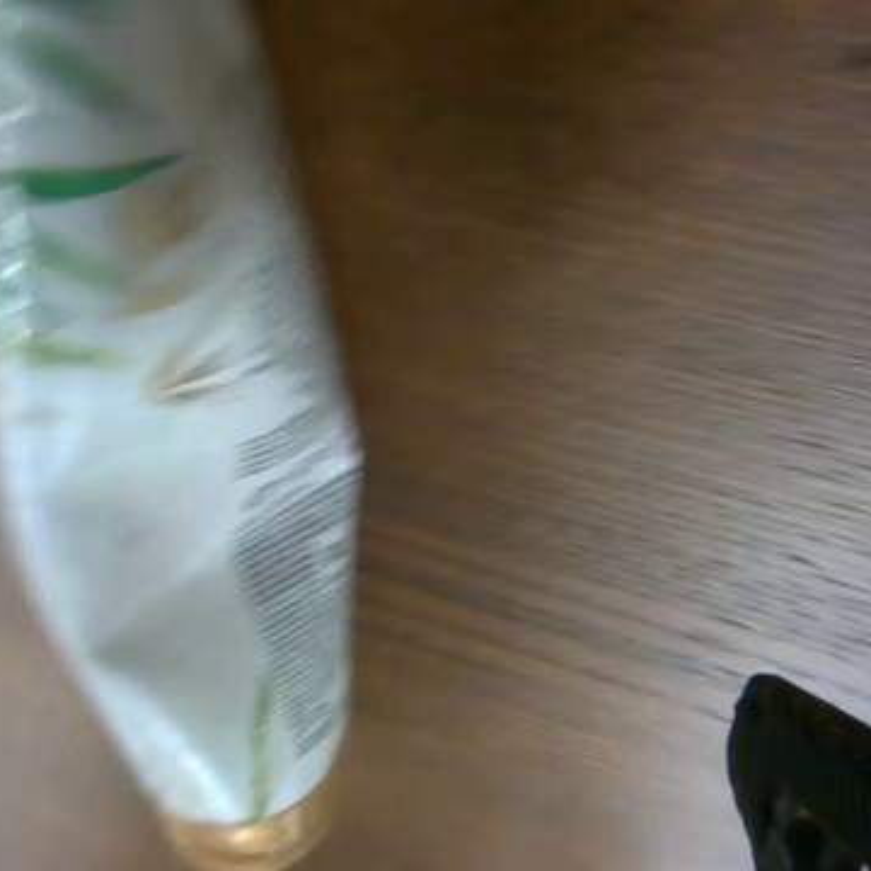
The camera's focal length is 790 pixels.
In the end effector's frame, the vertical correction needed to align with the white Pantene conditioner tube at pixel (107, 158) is 6.0 centimeters up.
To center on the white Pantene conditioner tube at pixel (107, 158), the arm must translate left.
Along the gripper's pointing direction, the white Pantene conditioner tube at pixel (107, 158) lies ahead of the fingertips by 4.4 centimeters.
